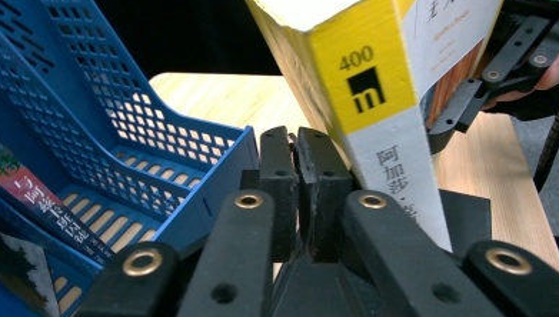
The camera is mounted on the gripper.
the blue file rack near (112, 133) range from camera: 43.5 cm
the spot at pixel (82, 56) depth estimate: 35.1 cm
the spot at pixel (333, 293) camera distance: 22.9 cm
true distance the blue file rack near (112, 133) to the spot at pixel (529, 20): 46.1 cm
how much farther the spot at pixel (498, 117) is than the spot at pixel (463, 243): 12.8 cm
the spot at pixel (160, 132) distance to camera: 37.5 cm
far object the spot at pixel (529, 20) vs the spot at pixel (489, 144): the spot at pixel (489, 144)
